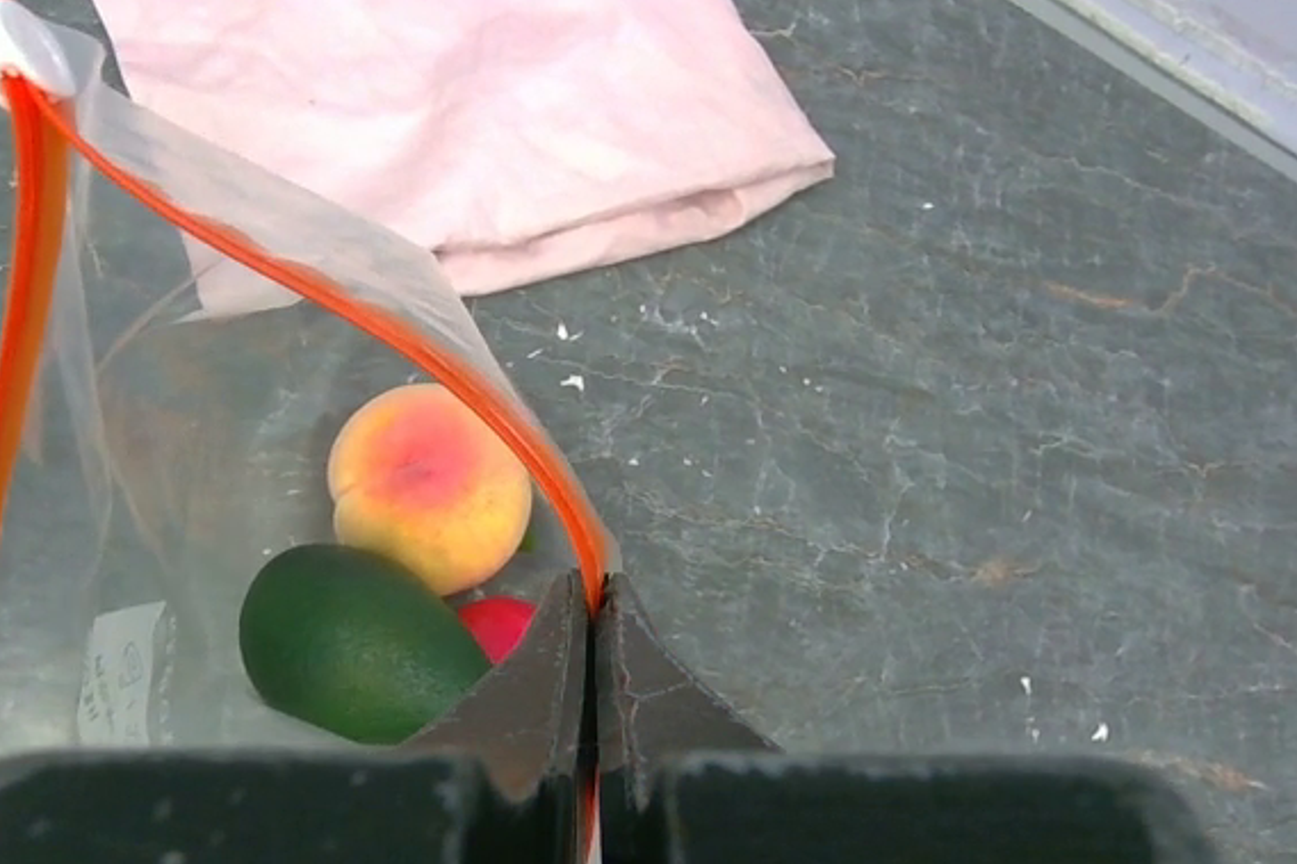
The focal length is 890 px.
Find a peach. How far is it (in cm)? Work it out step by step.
Location: (429, 491)
Endpoints: (338, 436), (523, 534)
Span in pixels = sqrt((523 - 338)^2 + (534 - 436)^2) = 209 px
Actual span ≈ 7.9 cm
Depth = focal length * actual span / span in pixels = 890 * 7.9 / 209 = 33.6 cm
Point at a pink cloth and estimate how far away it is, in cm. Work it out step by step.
Location: (545, 106)
Endpoints: (158, 113), (801, 113)
Span in pixels = 801 - 158 = 643 px
Actual span ≈ 30.2 cm
Depth = focal length * actual span / span in pixels = 890 * 30.2 / 643 = 41.8 cm
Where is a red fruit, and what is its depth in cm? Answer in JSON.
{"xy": [500, 618], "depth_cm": 32.7}
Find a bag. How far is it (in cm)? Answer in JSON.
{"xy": [206, 315], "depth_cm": 38.2}
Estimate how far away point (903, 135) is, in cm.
48.9
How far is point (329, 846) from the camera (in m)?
0.032
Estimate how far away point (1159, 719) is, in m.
0.451
